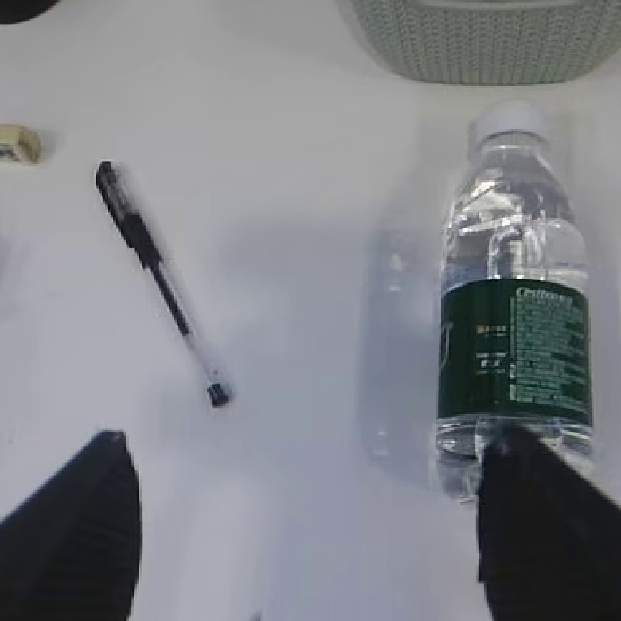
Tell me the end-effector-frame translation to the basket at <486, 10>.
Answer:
8.3cm to the right, 4.2cm up and 25.2cm forward, relative to the hand.
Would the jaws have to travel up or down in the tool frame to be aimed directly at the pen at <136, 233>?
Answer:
For pointing at the pen at <136, 233>, the required vertical shift in the gripper frame is down.
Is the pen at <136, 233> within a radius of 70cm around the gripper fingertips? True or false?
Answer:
true
